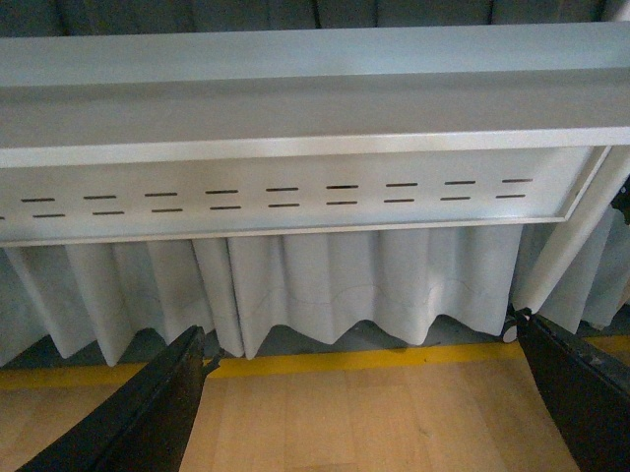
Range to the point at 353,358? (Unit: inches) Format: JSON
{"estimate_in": 30.2}
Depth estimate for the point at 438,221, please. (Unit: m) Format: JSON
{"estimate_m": 0.600}
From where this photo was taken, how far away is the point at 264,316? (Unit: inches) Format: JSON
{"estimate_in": 29.2}
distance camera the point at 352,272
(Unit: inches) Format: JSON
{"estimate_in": 29.8}
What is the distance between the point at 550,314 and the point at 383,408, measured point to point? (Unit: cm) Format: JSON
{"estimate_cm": 37.9}
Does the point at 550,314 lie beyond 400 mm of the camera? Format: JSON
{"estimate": true}
